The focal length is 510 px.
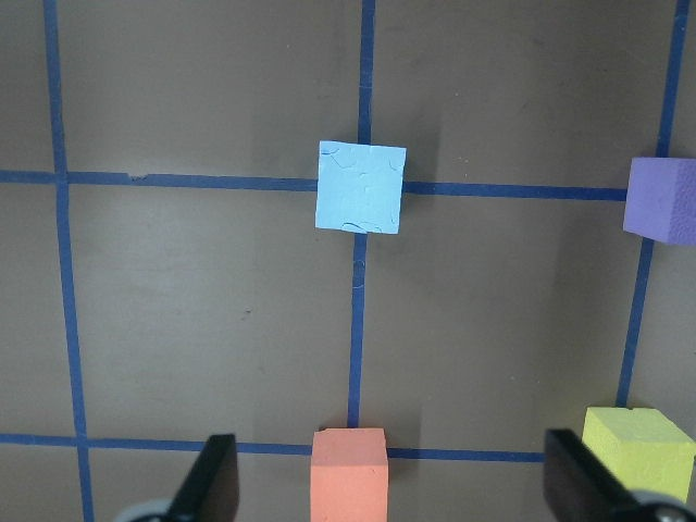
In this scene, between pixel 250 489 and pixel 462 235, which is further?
pixel 250 489

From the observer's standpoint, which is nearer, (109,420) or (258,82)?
(258,82)

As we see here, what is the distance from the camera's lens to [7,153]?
0.407 metres

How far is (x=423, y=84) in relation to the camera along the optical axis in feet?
1.292

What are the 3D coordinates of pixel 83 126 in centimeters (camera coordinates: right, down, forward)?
(-21.3, -10.7, 40.2)

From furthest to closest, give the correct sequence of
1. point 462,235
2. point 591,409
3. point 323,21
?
point 591,409
point 462,235
point 323,21

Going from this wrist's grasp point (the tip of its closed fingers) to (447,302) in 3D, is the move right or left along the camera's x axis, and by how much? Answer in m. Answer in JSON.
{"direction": "right", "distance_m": 0.071}

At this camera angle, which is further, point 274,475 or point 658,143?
point 274,475

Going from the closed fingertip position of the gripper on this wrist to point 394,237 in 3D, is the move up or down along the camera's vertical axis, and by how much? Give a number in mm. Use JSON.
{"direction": "up", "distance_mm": 77}

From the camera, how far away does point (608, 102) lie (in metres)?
0.395

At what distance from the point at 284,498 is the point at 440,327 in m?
0.218

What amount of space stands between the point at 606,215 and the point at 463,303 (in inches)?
5.34

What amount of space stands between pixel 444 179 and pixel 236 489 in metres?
0.314

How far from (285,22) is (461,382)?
33.0 centimetres

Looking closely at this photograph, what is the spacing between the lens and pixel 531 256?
0.421 meters

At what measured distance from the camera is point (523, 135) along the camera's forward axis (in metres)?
0.401

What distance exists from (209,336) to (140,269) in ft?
0.265

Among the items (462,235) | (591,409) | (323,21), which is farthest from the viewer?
(591,409)

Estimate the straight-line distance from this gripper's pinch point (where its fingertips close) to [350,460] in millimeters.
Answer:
266

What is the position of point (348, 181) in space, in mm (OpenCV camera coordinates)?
(-1, -56, 351)

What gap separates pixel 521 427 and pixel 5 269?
1.538ft

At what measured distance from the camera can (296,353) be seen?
0.441m

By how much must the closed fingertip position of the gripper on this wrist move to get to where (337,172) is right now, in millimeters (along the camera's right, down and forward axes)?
(-21, -119, 190)

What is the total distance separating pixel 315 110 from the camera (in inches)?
15.69

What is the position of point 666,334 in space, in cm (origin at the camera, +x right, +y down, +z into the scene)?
(27.2, 6.3, 43.5)

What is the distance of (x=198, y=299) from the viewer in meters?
0.431

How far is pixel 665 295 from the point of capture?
427 millimetres
